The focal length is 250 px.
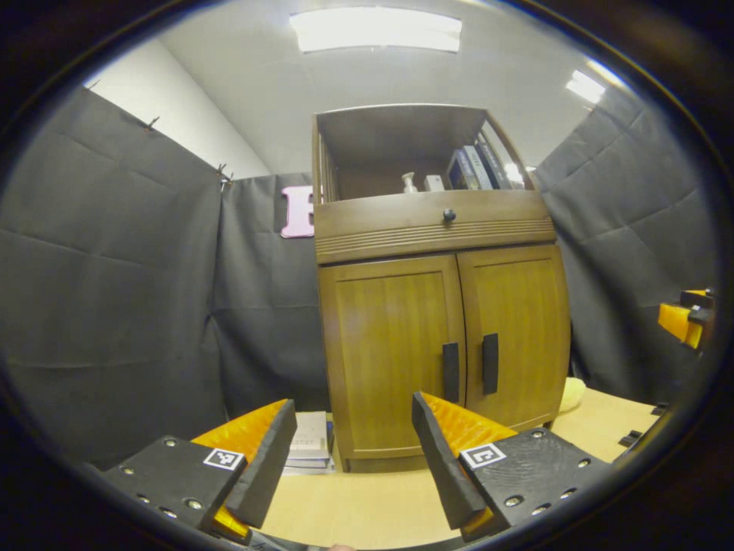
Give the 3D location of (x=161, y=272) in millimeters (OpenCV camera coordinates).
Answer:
(-772, -16, 687)

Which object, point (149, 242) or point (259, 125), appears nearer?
point (149, 242)

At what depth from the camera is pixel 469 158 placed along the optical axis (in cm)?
64.7

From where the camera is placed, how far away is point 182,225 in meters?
0.826

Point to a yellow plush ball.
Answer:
(573, 392)

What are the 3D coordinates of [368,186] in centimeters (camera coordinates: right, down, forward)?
(1.2, -39.7, 90.3)

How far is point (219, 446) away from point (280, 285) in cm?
100.8

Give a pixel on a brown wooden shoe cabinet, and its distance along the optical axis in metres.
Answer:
[443, 229], 0.444 metres

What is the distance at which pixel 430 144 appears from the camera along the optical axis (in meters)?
0.788

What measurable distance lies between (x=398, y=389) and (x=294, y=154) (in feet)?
9.911

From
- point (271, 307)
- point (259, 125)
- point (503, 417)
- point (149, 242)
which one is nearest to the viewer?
point (503, 417)

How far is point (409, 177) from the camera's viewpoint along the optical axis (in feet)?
2.501

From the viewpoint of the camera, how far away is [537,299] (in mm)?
393

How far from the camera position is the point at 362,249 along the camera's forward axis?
46.4cm

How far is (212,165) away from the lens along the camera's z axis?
1087 millimetres

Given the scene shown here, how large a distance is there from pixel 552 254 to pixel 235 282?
1.155 m

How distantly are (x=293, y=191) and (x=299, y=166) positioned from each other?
2016 mm

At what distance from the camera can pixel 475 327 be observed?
0.404 meters
